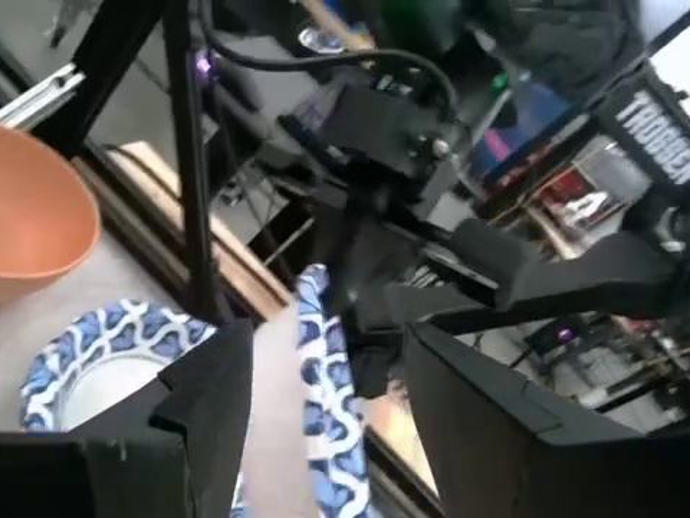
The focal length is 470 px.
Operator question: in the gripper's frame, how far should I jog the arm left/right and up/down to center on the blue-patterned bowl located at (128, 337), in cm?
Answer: Left: 12.9 centimetres, then down: 12.3 centimetres
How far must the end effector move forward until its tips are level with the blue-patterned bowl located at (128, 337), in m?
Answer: 0.216 metres
